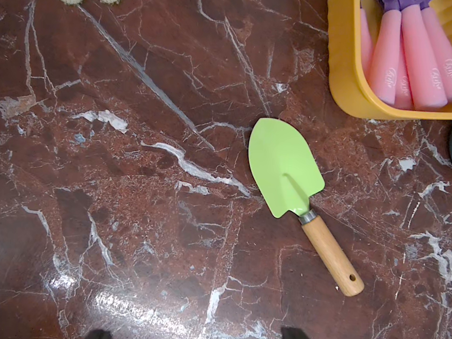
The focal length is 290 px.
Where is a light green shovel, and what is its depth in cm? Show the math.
Location: (283, 165)
Edge pixels: (261, 118), (332, 276)
Span in pixels = √((332 − 261)² + (276 − 118)²) = 173 px
True span ≈ 17.2 cm
Distance from the camera = focal length × true span ÷ span in pixels = 290 × 17.2 ÷ 173 = 28.8 cm
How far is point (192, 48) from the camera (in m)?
0.306
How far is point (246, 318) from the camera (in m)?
0.311
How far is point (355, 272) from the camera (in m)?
0.290
